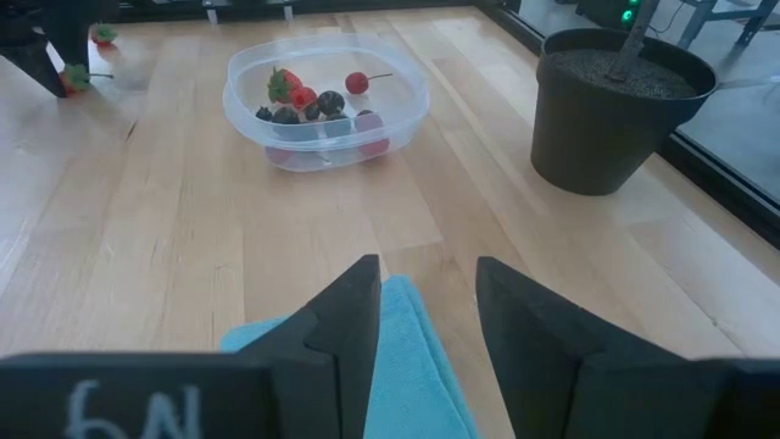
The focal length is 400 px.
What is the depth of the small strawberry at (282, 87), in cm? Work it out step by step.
Actual size ≈ 3.1 cm
Endpoints: (278, 101), (289, 71)
Size in the image = √((289 − 278)² + (101 − 71)²) = 32 px
Distance = focal length × actual size ÷ size in the image = 400 × 3.1 ÷ 32 = 38.8 cm
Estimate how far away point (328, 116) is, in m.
0.37
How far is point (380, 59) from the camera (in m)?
0.41
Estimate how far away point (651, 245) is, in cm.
28.6
